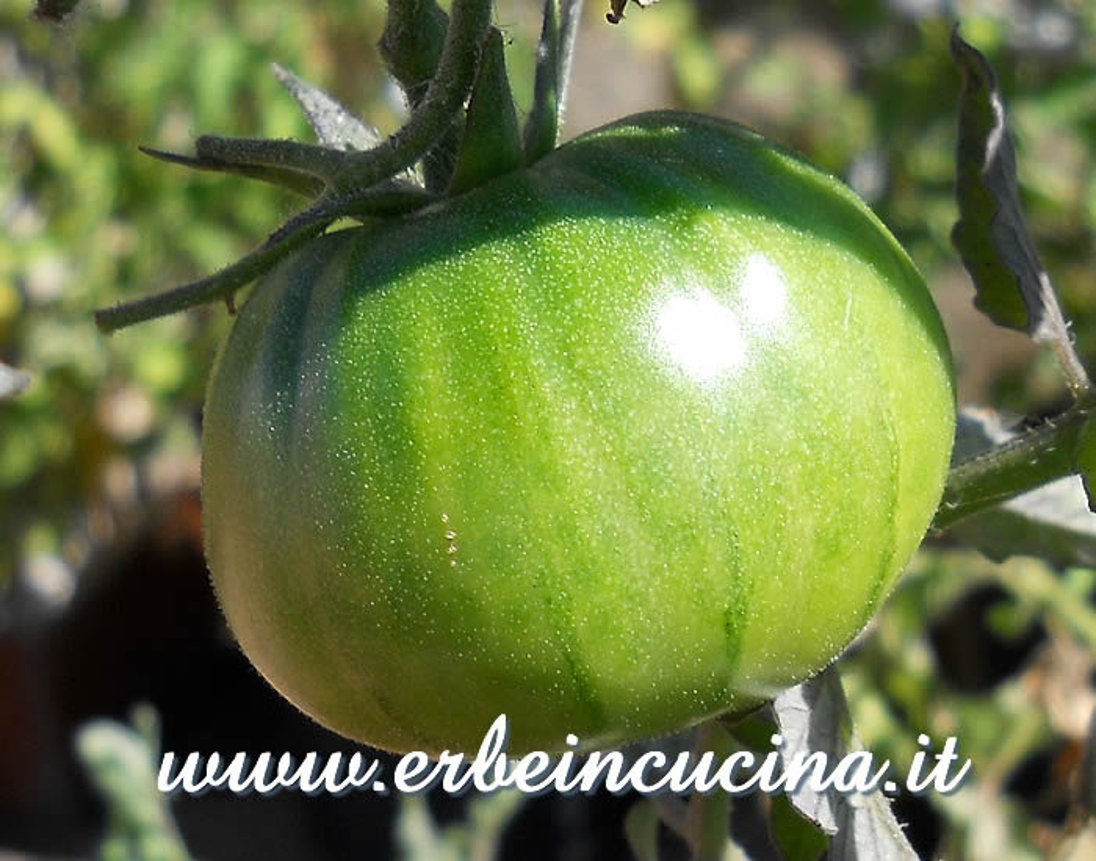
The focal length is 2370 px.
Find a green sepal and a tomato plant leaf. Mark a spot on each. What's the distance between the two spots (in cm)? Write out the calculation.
Green sepal: pixel (489, 124), depth ≈ 24.7 cm
Tomato plant leaf: pixel (999, 219), depth ≈ 27.0 cm
Difference in the image plane ≈ 5.8 cm
Depth difference = 27.0 - 24.7 = 2.3 cm
Total distance = √(difference in the image plane² + depth difference²) = √(5.8² + 2.3²) = 6.2 cm
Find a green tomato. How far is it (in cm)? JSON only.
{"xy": [573, 445], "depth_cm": 22.9}
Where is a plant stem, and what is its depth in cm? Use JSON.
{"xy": [1012, 468], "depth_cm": 25.8}
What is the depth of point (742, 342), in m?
0.23
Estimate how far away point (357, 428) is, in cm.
23.5
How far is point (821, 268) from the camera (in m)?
0.24
